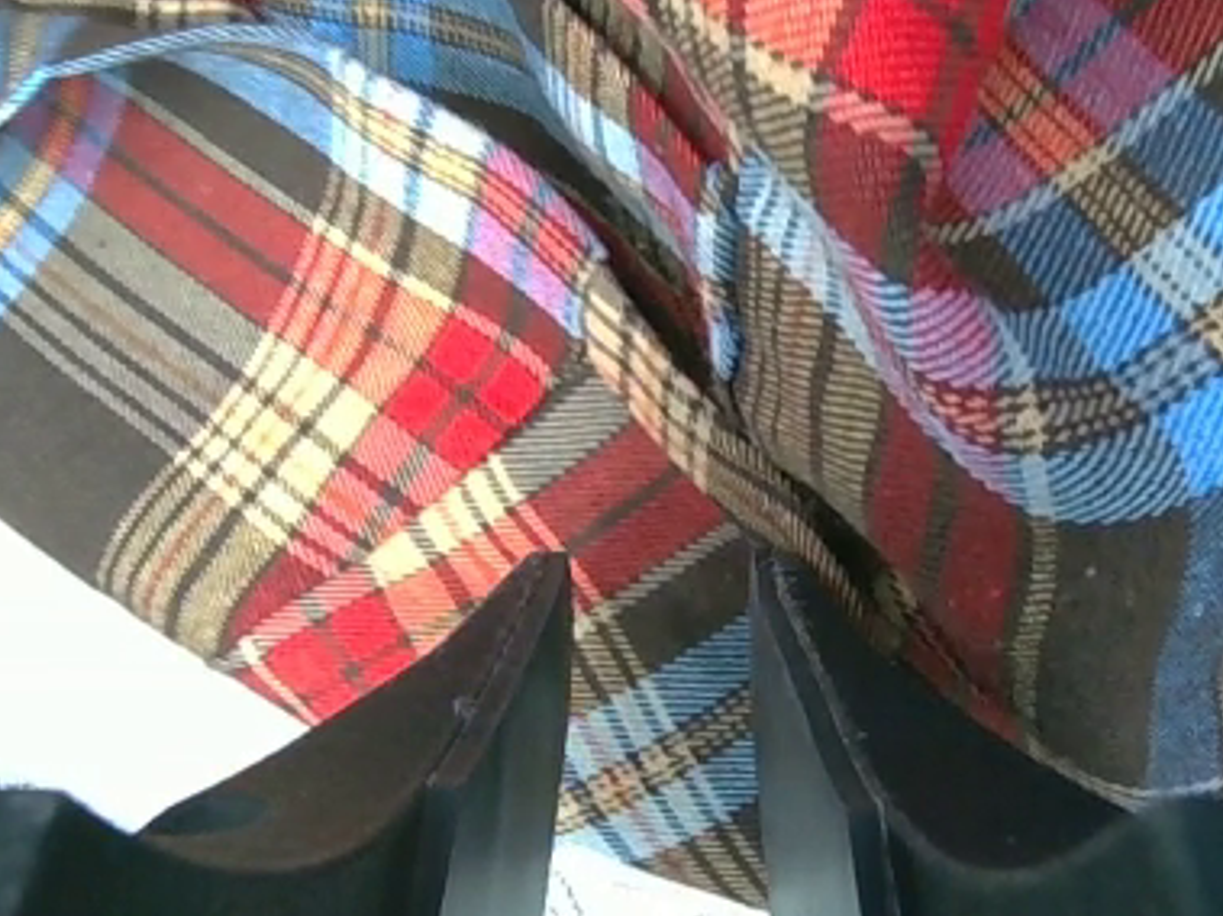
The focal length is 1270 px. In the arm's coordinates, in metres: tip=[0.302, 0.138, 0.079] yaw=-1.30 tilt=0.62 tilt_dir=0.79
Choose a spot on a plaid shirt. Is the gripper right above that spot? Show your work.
Plaid shirt: at (340, 120)
Going straight down, the gripper lands at: (712, 511)
Gap right in the picture ≈ -0.062 m
Gap up in the picture ≈ 0.046 m
Picture right, in the arm's axes = (cos(yaw), sin(yaw)) = (cos(-1.30), sin(-1.30)) = (0.267, -0.964)
Picture up, in the arm's axes = (-sin(yaw), cos(yaw)) = (0.964, 0.267)
Move = gap right * picture right + gap up * picture up = -0.062 * (0.267, -0.964) + 0.046 * (0.964, 0.267) = (0.028, 0.072) m
Target = tip + move = (0.302, 0.138) + (0.028, 0.072) = (0.330, 0.210) m
Length of the move = sqrt(0.028^2 + 0.072^2) = 0.077 m
Lined up (within 0.02 m)? 0.077 >= 0.02, so no
